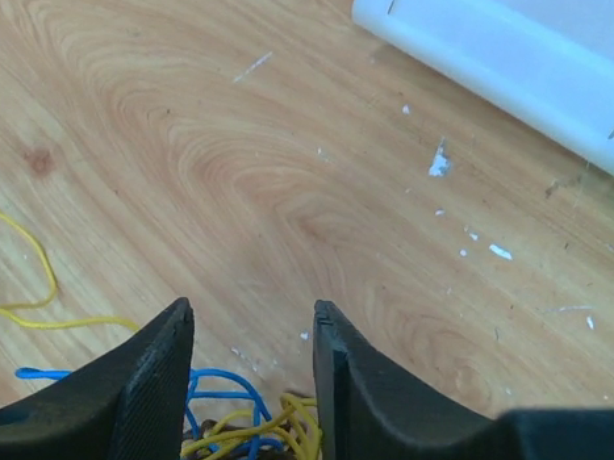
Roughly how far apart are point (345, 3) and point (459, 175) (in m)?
0.10

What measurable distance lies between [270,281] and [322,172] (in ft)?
0.16

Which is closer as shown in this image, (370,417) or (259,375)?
(370,417)

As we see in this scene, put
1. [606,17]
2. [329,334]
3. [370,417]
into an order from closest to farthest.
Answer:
[370,417]
[329,334]
[606,17]

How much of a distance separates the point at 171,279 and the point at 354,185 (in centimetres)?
8.2

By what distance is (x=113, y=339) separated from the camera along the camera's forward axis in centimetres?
21.5

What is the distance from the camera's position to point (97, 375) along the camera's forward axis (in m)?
0.09

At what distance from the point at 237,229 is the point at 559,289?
0.400 feet

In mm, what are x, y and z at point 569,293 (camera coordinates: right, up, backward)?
(93, -23, -204)

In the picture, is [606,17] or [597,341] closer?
[597,341]

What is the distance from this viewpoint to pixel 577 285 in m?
0.20

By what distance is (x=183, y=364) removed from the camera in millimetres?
128

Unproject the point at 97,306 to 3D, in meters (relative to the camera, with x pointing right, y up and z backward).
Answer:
(-0.084, -0.031, -0.221)

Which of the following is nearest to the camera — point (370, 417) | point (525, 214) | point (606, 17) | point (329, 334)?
point (370, 417)

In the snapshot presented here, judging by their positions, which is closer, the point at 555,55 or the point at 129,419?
the point at 129,419

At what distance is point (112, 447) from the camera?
73 millimetres

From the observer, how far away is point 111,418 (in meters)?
0.07

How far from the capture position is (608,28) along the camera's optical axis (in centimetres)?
24.1

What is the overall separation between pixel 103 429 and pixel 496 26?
18.2 centimetres

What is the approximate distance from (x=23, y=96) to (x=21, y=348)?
0.401 feet

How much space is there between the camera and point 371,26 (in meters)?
0.22

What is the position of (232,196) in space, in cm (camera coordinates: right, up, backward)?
(-3.1, 1.4, -23.2)

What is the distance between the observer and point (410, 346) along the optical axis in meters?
0.20
